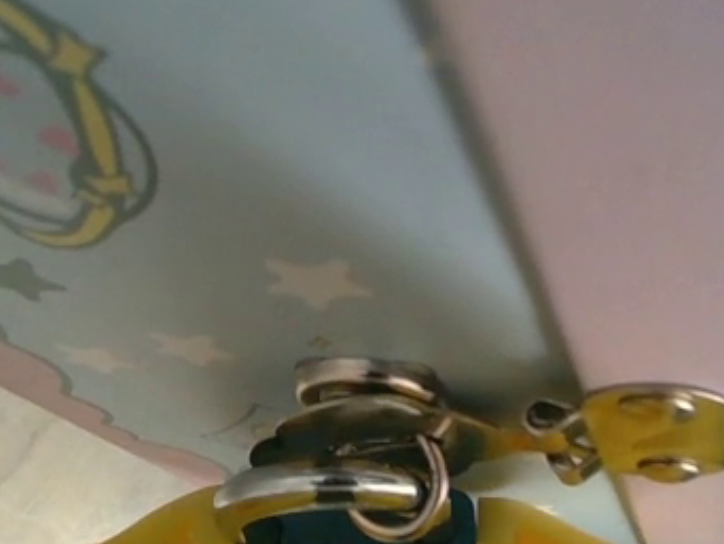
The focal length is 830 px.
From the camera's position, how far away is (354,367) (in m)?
0.087

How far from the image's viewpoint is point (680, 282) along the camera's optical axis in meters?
0.063

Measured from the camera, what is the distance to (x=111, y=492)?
149mm

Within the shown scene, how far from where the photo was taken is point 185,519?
0.084 meters

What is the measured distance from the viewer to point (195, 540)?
0.080 m

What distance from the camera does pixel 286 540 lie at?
0.085 meters

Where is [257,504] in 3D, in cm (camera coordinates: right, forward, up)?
(-1.0, 8.0, -2.2)

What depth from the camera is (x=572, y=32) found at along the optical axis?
4.7 centimetres

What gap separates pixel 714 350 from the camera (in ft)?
0.228

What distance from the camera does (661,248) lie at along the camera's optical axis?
61 mm
